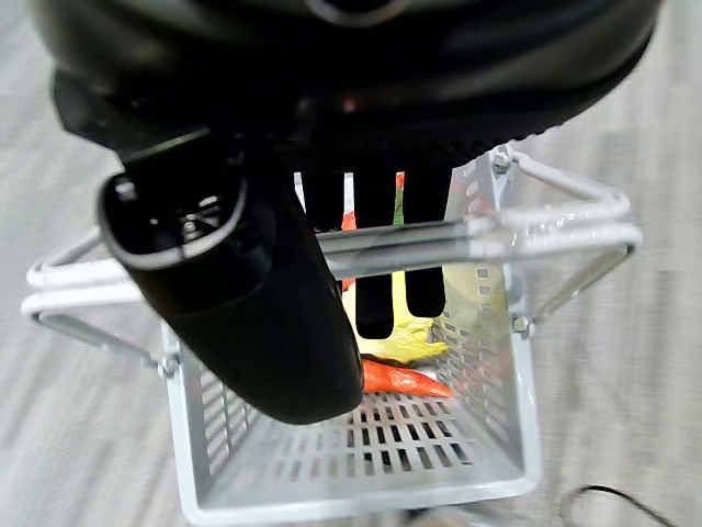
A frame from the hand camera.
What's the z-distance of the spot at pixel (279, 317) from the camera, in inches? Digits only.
2.6
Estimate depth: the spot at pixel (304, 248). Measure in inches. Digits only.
2.6
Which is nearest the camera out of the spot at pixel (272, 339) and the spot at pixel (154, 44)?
spot at pixel (154, 44)
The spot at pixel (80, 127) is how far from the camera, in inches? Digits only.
2.2
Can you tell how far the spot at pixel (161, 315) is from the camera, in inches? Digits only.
2.4
